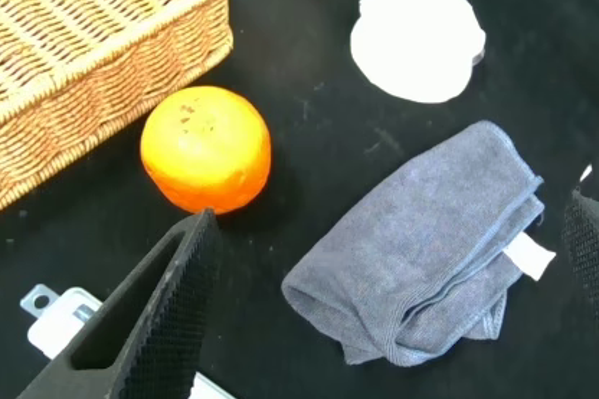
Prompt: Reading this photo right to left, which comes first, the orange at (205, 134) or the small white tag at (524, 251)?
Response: the small white tag

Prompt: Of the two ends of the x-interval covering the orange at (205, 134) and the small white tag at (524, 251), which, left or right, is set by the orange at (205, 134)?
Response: left

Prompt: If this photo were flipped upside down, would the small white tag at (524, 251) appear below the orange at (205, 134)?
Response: no

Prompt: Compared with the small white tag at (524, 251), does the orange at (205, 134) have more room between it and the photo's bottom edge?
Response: yes

